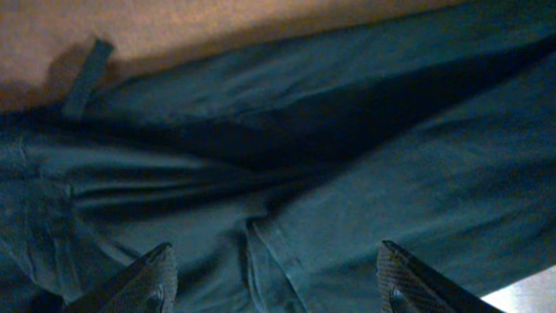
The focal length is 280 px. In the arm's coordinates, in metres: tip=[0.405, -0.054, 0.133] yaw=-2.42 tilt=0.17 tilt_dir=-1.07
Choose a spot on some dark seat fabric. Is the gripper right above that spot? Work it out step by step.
Dark seat fabric: pixel (301, 148)
Spot straight below the gripper: (271, 151)
Gap right in the image ≈ 0.024 m
Gap up in the image ≈ 0.003 m
Image right, in the arm's axes = (cos(yaw), sin(yaw)) = (cos(-2.42), sin(-2.42)) = (-0.751, -0.661)
Image up, in the arm's axes = (-sin(yaw), cos(yaw)) = (0.661, -0.751)
Move = gap right × image right + gap up × image up = 0.024 × (-0.751, -0.661) + 0.003 × (0.661, -0.751) = (-0.016, -0.018) m
Target = tip + move = (0.405, -0.054) + (-0.016, -0.018) = (0.389, -0.072) m
Length of the move = √((-0.016)² + (-0.018)²) = 0.024 m
Lined up (within 0.02 m)? 0.024 ≥ 0.02, so no
